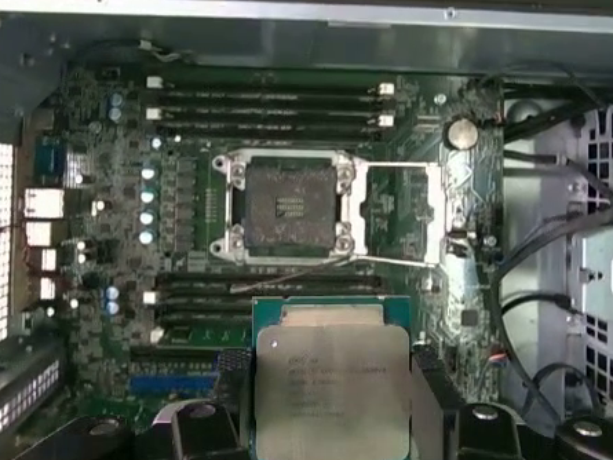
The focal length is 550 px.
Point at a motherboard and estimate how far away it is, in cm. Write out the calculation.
Location: (205, 190)
Edge pixels: (26, 247), (500, 240)
Apparent size = √((500 - 26)² + (247 - 240)²) = 474 px
True size ≈ 30.2 cm
Depth = focal length × true size / apparent size = 550 × 30.2 / 474 = 35.0 cm
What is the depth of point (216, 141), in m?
0.359
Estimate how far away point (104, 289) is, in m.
0.353
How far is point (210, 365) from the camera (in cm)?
35.2
